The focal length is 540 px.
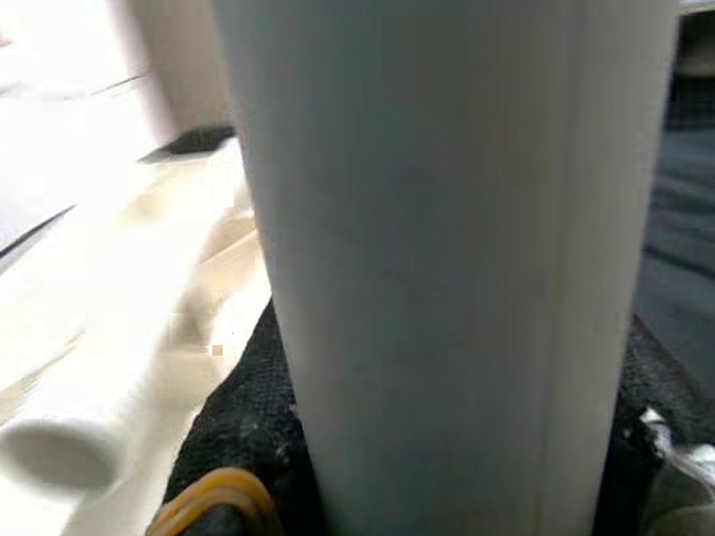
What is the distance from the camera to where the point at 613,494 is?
0.200 ft

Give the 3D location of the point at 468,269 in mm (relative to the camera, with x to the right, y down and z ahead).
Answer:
(10, 0, 49)

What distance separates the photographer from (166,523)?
0.057 meters

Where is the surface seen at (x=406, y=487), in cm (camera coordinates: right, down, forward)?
(0.5, 2.2, 5.6)

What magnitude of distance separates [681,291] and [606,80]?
297 millimetres

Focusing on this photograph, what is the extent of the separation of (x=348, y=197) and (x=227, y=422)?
3.1cm

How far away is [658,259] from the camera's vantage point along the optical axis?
321 mm

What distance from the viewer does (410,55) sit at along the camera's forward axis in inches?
1.62

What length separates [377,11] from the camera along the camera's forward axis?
0.040m

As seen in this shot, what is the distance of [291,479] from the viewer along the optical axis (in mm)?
61

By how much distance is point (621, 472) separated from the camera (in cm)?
6.0

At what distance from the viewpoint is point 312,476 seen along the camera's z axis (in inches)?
2.47

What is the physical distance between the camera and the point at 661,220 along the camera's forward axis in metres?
0.357

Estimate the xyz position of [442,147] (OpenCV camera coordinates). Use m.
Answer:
(0.007, -0.010, 0.044)
